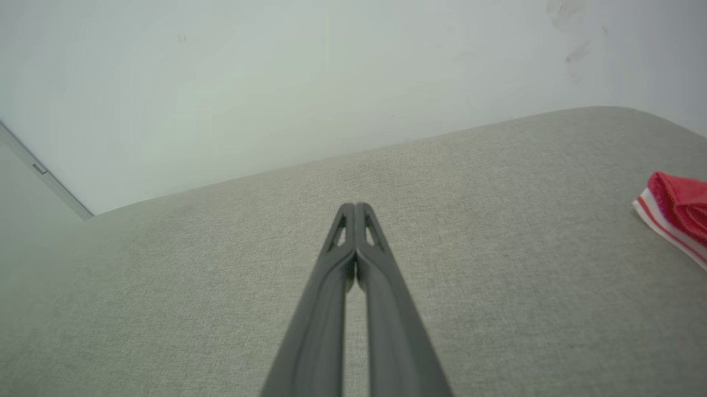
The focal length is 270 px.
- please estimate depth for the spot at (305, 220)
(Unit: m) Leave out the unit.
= 0.31
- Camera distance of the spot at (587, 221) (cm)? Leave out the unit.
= 21
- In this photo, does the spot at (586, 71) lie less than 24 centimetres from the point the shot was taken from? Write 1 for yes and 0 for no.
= 0
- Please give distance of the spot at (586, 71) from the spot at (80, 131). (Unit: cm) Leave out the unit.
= 120
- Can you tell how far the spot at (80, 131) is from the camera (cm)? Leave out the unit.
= 69
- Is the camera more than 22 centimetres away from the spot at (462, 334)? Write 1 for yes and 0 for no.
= 0
